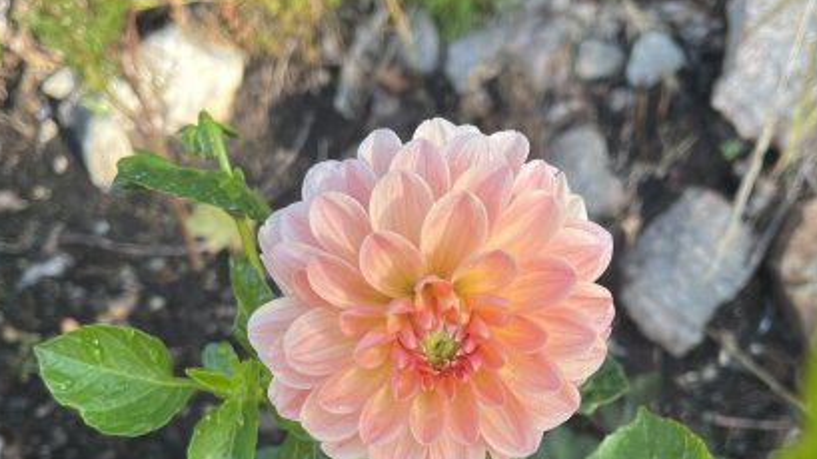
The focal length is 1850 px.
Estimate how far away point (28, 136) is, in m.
0.822
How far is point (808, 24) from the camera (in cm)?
77.1
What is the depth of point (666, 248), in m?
0.760
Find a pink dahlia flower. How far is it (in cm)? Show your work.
Pixel: (434, 304)
Endpoints: (310, 432), (558, 172)
Apparent span = √((558 − 310)² + (432 − 172)²) = 359 px
Physical span ≈ 9.2 cm
Distance = focal length × physical span / apparent span = 1850 × 9.2 / 359 = 47.4 cm
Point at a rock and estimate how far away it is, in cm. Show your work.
Pixel: (164, 90)
Endpoints: (76, 142), (236, 48)
Apparent span = √((236 − 76)² + (142 − 48)²) = 186 px
Physical span ≈ 8.2 cm
Distance = focal length × physical span / apparent span = 1850 × 8.2 / 186 = 81.6 cm
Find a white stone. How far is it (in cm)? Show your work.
Pixel: (686, 270)
Endpoints: (652, 340), (722, 196)
Apparent span = √((722 − 652)² + (340 − 196)²) = 160 px
Physical span ≈ 6.5 cm
Distance = focal length × physical span / apparent span = 1850 × 6.5 / 160 = 75.2 cm
